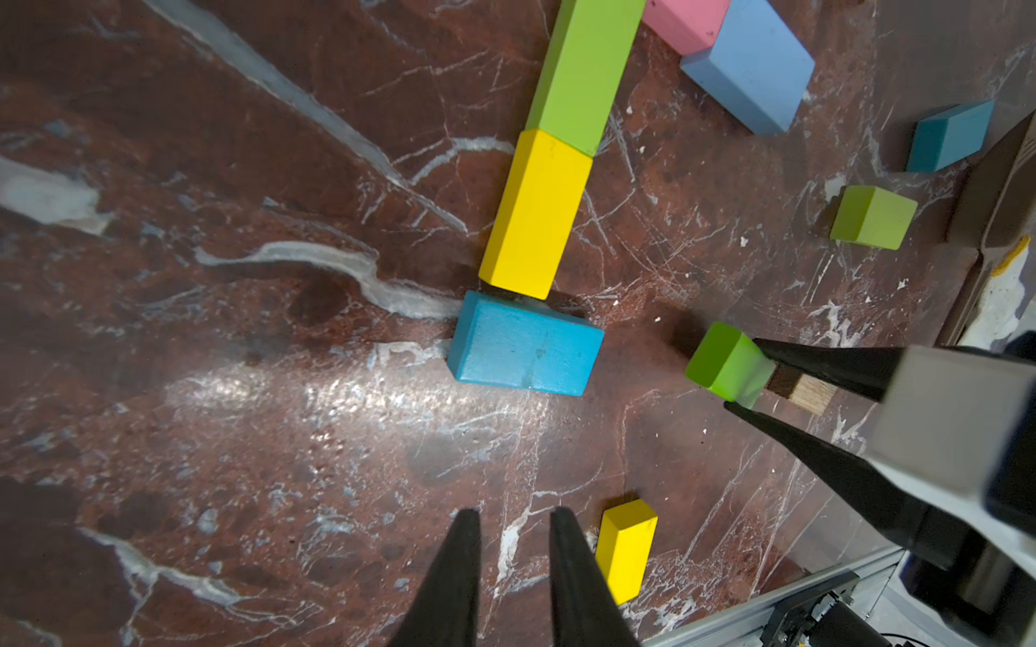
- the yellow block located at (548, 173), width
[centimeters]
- 2.7cm.
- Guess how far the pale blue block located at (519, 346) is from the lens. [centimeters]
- 13.7cm.
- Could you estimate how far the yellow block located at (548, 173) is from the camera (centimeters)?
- 12.3cm.
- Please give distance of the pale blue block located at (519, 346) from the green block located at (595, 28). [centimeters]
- 10.1cm.
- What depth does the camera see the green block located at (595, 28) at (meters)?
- 0.115m.
